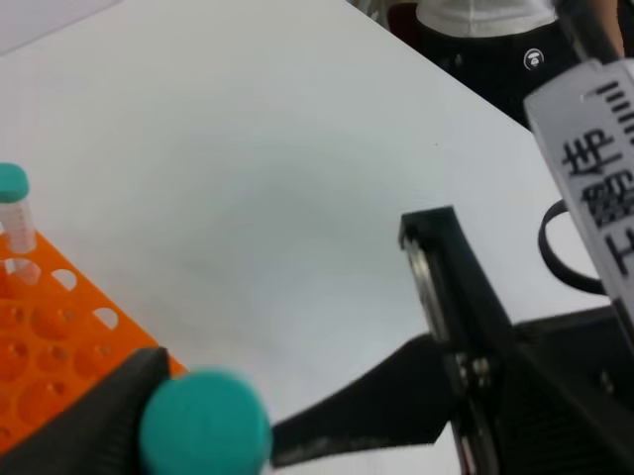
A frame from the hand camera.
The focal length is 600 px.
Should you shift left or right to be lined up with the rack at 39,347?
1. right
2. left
2
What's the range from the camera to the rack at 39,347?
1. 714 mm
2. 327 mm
2
